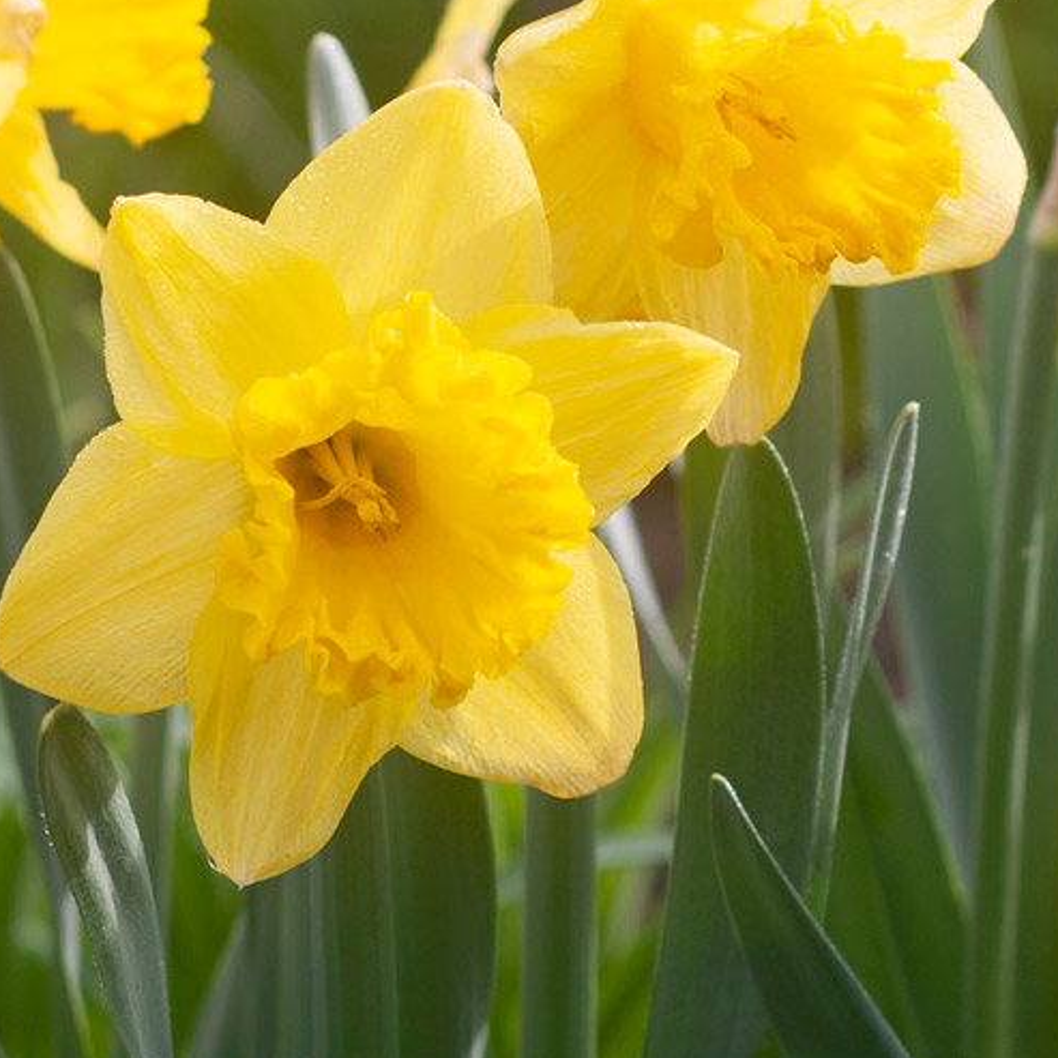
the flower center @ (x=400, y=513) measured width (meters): 0.044
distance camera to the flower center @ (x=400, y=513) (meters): 0.375
